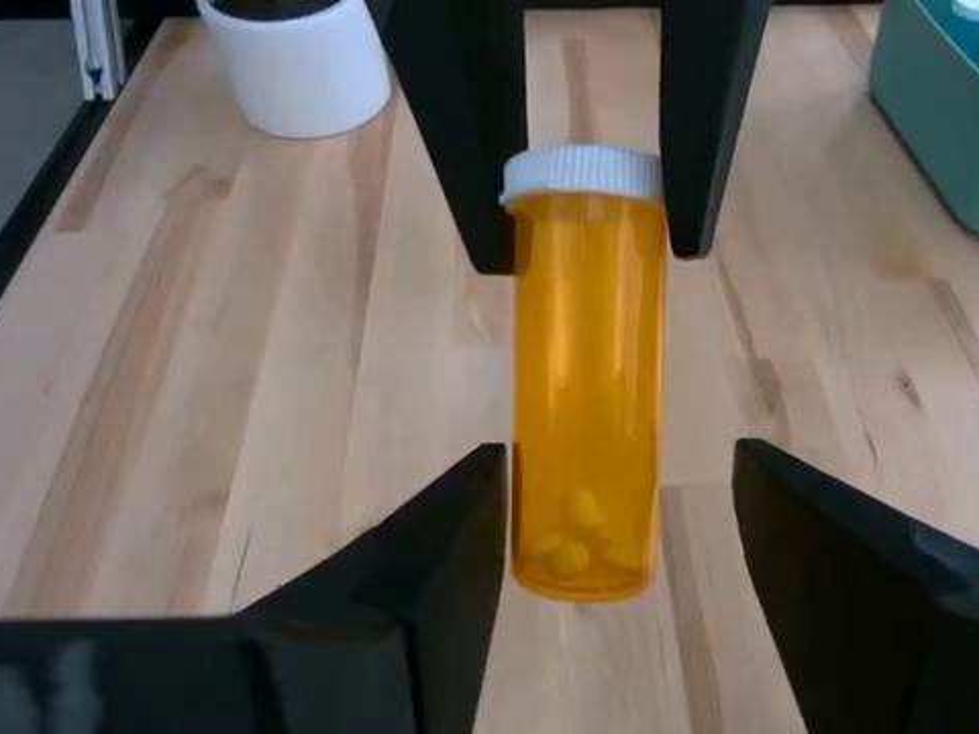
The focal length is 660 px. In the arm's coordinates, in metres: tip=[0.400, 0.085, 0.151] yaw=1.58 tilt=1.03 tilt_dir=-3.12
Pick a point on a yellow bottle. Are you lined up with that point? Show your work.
Yellow bottle: at (582, 196)
Where the gripper would land if lowered vertically: (635, 473)
Error right in the picture: about -0.008 m
Error up in the picture: about 0.023 m
Picture right, in the arm's axes = (cos(yaw), sin(yaw)) = (cos(1.58), sin(1.58)) = (-0.009, 1.000)
Picture up, in the arm's axes = (-sin(yaw), cos(yaw)) = (-1.000, -0.009)
Move = error right * picture right + error up * picture up = -0.008 * (-0.009, 1.000) + 0.023 * (-1.000, -0.009) = (-0.023, -0.008) m
Target = tip + move = (0.400, 0.085) + (-0.023, -0.008) = (0.377, 0.077) m
Distance to move = sqrt((-0.023)^2 + (-0.008)^2) = 0.024 m
Lined up (within 0.02 m)? 0.024 >= 0.02, so no
